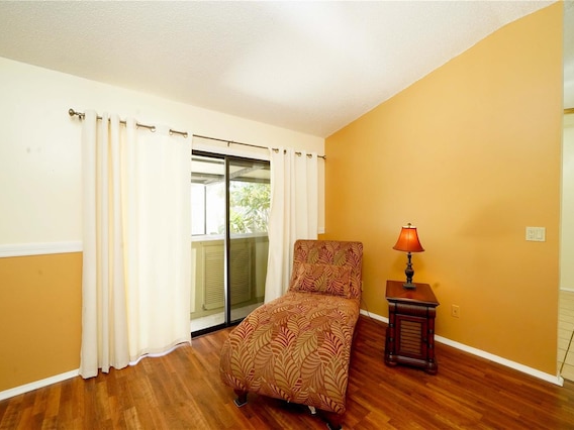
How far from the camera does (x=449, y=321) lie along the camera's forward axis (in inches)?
88.9

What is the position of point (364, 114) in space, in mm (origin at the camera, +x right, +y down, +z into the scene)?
(977, -1266, 2968)

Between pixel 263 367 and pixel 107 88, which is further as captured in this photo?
pixel 107 88

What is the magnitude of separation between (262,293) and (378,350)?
1492 millimetres

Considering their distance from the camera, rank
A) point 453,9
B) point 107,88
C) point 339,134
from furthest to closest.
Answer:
point 339,134 > point 107,88 > point 453,9

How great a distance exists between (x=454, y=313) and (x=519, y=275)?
2.09 ft

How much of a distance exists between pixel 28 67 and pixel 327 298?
293cm

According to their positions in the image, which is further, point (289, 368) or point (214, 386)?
point (214, 386)

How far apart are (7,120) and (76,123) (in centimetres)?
36

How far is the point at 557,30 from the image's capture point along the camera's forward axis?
1701 mm

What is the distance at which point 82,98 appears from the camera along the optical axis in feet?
6.19

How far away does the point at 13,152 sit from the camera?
5.46 feet

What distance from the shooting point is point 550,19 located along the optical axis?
1725 millimetres

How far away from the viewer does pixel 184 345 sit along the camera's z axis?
231 centimetres

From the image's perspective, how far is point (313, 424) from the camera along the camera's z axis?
4.62ft

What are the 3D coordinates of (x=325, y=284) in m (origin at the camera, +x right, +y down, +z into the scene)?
(0.39, 0.69, 2.36)

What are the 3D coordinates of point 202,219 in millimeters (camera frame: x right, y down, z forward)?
(-953, 52, 2687)

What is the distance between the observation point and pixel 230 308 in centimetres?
274

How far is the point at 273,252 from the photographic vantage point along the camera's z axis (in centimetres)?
289

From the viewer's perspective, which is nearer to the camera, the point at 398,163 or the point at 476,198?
the point at 476,198

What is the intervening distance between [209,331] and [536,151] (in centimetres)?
336

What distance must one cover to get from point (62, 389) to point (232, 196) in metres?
2.05

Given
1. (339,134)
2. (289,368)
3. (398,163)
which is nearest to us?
(289,368)
